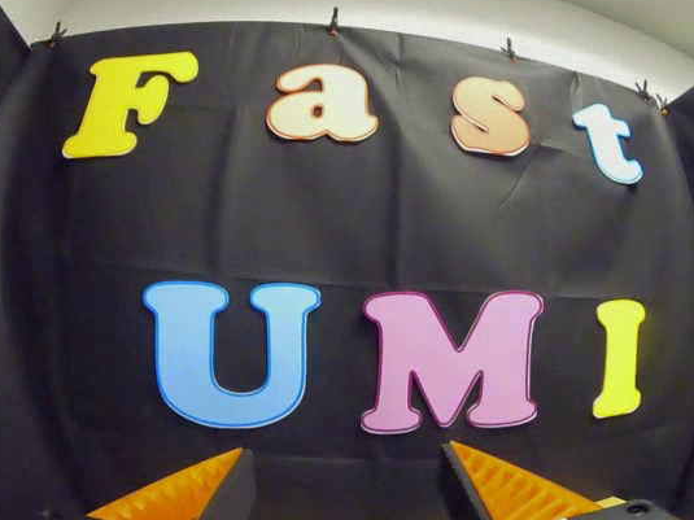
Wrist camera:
Range to the surface at (77, 470), in millimetres?
=> 638
Judging by depth only, is the surface at (345, 192) nearer to the viewer than the surface at (88, 22)?
=> Yes
Find the distance between the surface at (488, 244) and the camera. [millimetres]
=> 775
Give the depth of the surface at (509, 442) relative to the camera. [millimetres]
=> 712
the depth at the surface at (401, 218), in millimetres?
=> 777
Tell me if the surface at (445, 357) is nearer to the camera than 380 mm.
=> No
